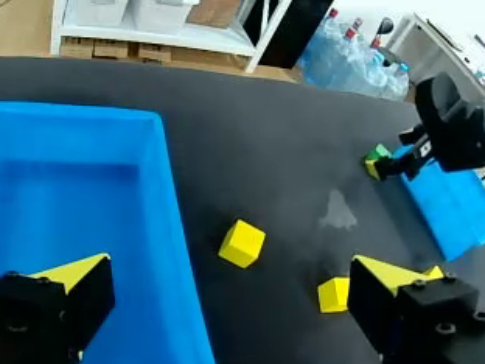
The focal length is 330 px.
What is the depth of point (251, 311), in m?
0.27
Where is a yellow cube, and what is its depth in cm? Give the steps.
Position in the image: (243, 241)
Opposite edges: (233, 263), (252, 225)
Apparent span = sqrt((252 - 233)^2 + (263 - 225)^2) = 42 px
Real span ≈ 4.0 cm
Distance from the camera = focal length * real span / apparent span = 330 * 4.0 / 42 = 31.4 cm
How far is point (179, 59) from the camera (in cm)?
173.4
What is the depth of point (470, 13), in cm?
266.3
